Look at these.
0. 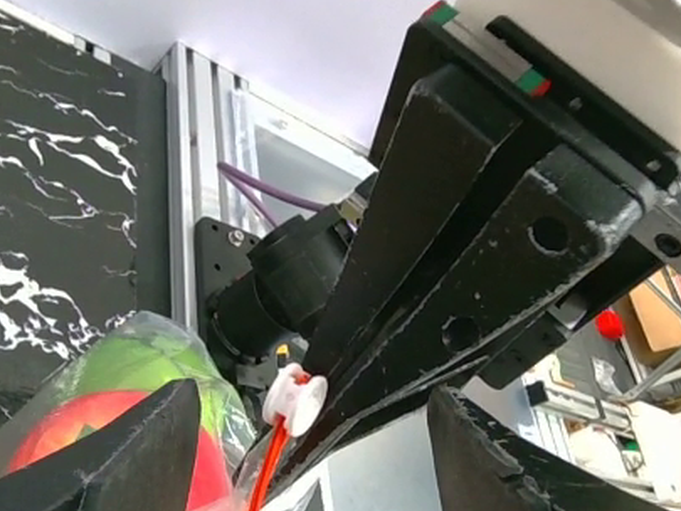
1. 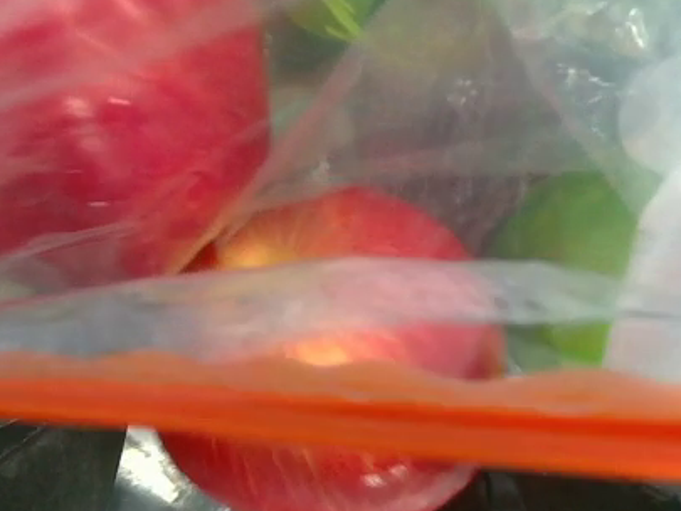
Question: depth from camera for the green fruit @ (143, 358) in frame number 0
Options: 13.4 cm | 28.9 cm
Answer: 28.9 cm

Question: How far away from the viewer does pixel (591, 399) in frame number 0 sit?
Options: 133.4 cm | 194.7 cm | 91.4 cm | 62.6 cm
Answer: 91.4 cm

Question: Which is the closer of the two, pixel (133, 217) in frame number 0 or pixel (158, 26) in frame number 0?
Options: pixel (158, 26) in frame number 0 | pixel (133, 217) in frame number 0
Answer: pixel (133, 217) in frame number 0

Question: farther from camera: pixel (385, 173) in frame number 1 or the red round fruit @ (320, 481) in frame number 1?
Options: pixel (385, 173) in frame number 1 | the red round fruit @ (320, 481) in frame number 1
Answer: pixel (385, 173) in frame number 1

